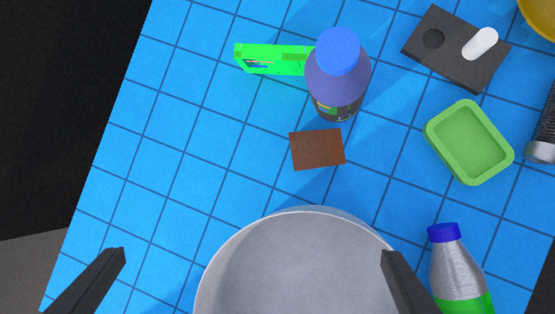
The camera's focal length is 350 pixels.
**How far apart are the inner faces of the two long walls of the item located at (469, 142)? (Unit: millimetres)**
43 mm

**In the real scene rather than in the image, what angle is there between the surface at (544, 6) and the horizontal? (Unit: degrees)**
0°

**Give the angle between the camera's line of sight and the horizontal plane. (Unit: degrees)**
80°

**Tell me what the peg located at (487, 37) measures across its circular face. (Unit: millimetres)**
19 mm

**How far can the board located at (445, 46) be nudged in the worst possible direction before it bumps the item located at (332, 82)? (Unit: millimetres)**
59 mm

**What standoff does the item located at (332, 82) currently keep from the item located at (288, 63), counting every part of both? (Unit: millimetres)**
3 mm

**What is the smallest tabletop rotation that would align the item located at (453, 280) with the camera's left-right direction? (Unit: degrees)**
77°

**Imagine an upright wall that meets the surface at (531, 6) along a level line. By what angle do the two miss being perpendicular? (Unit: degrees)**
28°

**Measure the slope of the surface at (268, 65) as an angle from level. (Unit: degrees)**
90°

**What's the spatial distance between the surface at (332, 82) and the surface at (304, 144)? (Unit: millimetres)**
125 mm

